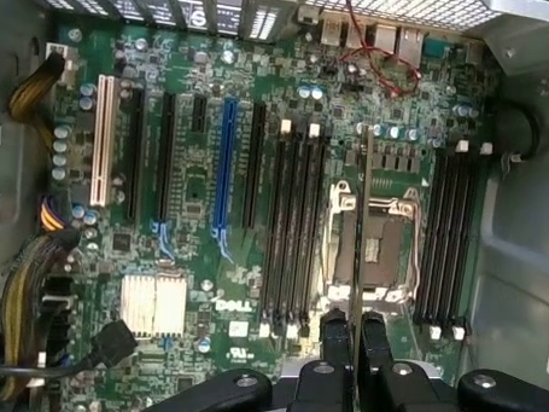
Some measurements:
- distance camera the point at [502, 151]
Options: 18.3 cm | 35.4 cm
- 35.4 cm
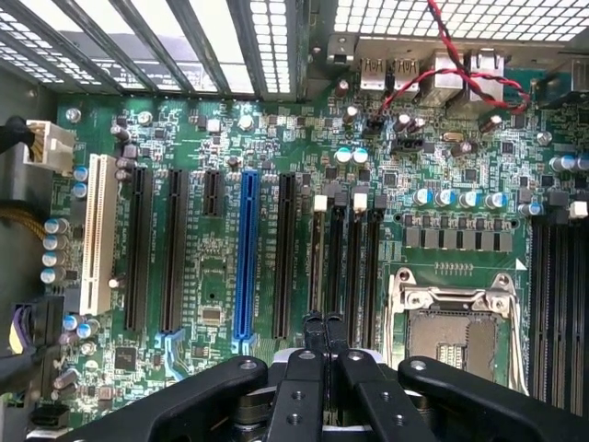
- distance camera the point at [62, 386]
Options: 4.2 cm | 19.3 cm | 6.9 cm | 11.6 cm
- 19.3 cm
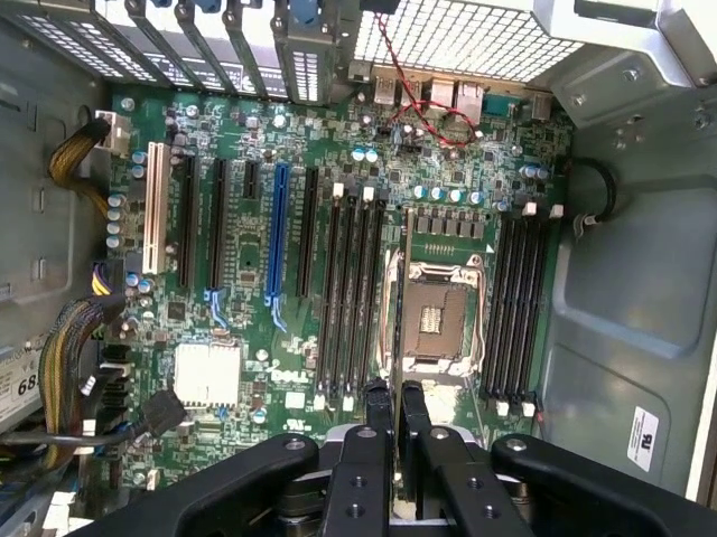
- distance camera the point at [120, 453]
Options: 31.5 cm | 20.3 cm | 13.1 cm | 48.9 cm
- 31.5 cm
